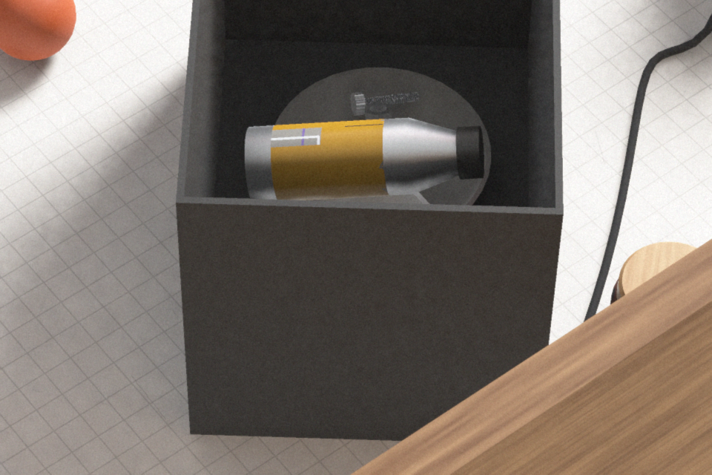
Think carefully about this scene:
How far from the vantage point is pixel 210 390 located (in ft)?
5.419

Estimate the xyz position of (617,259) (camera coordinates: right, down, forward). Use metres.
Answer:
(0.157, 0.013, 1.767)

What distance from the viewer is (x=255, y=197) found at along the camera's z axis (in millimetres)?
1679

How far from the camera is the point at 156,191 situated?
179.3 cm

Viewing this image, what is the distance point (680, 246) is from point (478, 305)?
0.447 feet

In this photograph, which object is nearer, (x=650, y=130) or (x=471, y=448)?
(x=471, y=448)

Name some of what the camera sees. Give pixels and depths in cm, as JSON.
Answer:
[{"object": "bottle", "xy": [358, 158], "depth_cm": 166.0}, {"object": "bolt", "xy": [362, 101], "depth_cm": 178.9}]

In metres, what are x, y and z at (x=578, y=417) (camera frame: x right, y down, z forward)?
(0.076, 0.062, 1.009)

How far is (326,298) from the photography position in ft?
5.173

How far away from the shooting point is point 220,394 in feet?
5.428

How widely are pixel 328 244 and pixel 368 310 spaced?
0.206ft

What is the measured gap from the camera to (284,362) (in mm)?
1627

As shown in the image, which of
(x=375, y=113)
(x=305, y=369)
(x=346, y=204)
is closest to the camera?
(x=346, y=204)

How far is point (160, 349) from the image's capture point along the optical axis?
5.656 feet

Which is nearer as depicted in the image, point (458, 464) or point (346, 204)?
point (458, 464)

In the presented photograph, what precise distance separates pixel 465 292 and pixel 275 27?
344mm

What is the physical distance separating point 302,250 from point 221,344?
10.0cm

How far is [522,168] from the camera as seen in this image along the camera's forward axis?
1.804 meters
